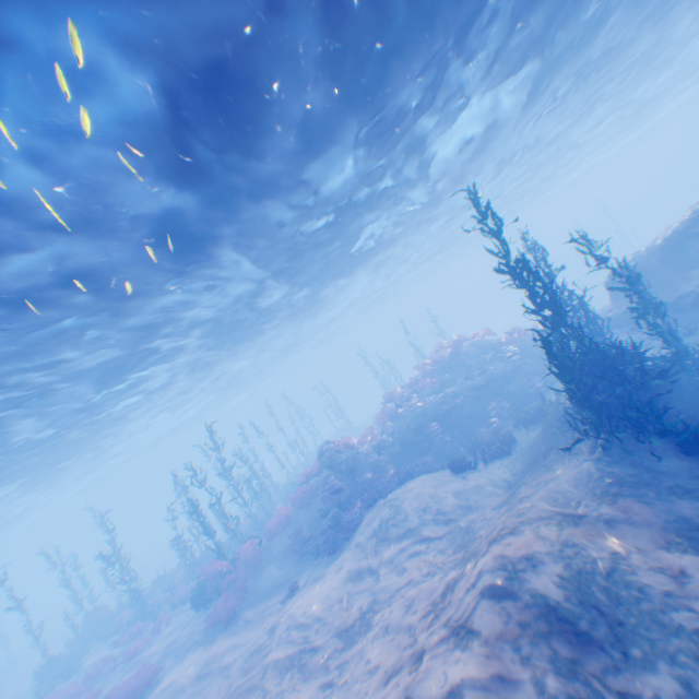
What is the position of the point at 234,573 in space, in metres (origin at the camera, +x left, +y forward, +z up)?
(5.48, 16.62, -10.68)

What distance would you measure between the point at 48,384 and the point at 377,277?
26.6m

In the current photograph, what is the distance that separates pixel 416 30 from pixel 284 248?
9.32m

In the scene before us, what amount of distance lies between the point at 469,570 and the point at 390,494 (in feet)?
26.7

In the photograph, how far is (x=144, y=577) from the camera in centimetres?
3438

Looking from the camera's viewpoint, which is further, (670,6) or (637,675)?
(670,6)

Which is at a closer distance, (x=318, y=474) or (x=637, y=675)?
(x=637, y=675)

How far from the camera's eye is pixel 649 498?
6082mm

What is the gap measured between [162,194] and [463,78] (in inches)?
419

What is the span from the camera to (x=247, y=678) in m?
8.91

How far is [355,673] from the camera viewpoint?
684cm

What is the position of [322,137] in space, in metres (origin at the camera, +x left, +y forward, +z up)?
(0.81, 10.55, 6.42)

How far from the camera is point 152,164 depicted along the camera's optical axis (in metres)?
8.01

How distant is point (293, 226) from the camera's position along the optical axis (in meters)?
14.7

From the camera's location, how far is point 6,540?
5431 centimetres

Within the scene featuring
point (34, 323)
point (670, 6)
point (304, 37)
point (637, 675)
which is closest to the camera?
point (637, 675)

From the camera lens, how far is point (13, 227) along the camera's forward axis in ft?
24.5

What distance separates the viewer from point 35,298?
32.1 ft

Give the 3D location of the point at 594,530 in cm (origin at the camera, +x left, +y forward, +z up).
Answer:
(-391, 557, -288)

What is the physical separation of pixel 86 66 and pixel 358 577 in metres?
13.3

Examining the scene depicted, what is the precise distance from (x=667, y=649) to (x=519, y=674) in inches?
64.1

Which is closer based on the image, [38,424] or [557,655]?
[557,655]

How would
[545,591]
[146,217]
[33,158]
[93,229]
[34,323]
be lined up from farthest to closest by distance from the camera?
[34,323] → [146,217] → [93,229] → [33,158] → [545,591]
